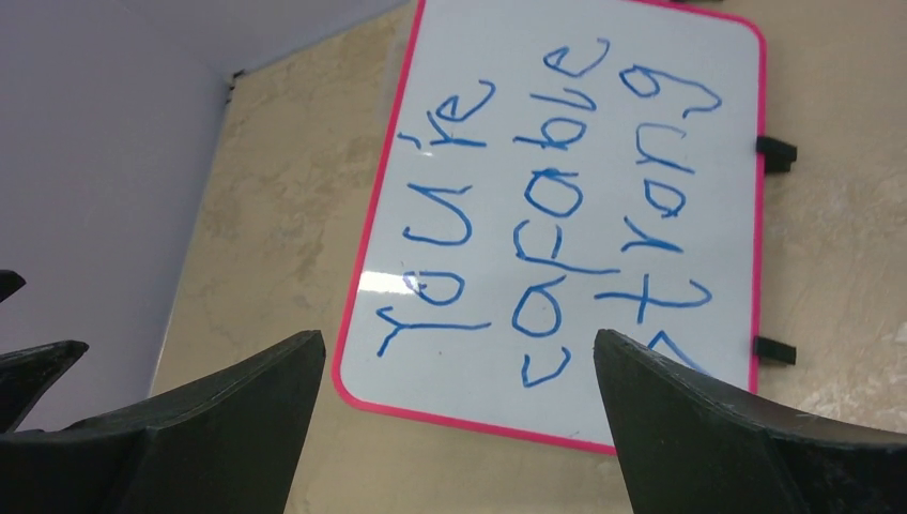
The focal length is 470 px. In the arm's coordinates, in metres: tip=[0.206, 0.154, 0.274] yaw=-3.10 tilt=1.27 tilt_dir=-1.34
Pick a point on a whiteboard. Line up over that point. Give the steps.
Whiteboard: at (565, 211)
Going straight down, the gripper lands at: (633, 412)
Offset right in the image ≈ -0.007 m
Offset up in the image ≈ 0.128 m
Image right, in the arm's axes = (cos(yaw), sin(yaw)) = (cos(-3.10), sin(-3.10)) = (-0.999, -0.042)
Image up, in the arm's axes = (-sin(yaw), cos(yaw)) = (0.042, -0.999)
Move = offset right · image right + offset up · image up = -0.007 · (-0.999, -0.042) + 0.128 · (0.042, -0.999) = (0.012, -0.128) m
New position = tip + move = (0.206, 0.154) + (0.012, -0.128) = (0.218, 0.026) m
Length of the move = √(0.012² + (-0.128)²) = 0.129 m
Already lined up (within 0.02 m)? 0.129 ≥ 0.02, so no
